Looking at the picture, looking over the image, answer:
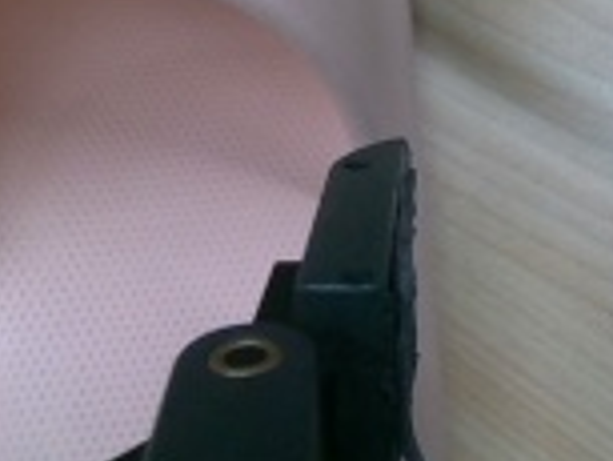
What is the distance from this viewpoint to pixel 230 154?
17.4 centimetres

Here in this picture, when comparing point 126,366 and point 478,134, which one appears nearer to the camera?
point 126,366

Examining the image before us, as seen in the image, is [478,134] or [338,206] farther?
[478,134]

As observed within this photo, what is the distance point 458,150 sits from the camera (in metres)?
0.19

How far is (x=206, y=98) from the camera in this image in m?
0.18

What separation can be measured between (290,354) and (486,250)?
12.4 cm

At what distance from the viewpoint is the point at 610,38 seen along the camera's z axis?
0.19 metres

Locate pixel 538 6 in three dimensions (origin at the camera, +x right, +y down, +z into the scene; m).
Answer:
(0.055, -0.053, 0.197)

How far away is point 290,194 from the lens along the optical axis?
17.0 centimetres

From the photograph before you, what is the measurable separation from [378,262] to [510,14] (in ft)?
0.44

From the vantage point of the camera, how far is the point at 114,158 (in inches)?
6.95

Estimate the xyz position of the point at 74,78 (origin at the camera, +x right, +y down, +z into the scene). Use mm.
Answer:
(-46, -31, 183)

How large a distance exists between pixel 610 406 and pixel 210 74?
10.9 centimetres

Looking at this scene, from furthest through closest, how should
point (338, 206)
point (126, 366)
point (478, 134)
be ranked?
1. point (478, 134)
2. point (126, 366)
3. point (338, 206)

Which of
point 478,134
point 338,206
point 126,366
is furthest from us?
point 478,134

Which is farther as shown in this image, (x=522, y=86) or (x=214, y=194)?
(x=522, y=86)

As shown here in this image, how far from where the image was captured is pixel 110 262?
17.1 cm

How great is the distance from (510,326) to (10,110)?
0.11 meters

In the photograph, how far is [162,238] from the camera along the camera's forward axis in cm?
17.1

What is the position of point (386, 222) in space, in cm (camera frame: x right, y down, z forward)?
(0.8, -0.1, 8.7)

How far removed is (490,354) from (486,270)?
0.059 ft

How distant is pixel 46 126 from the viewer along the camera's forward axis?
0.18 metres
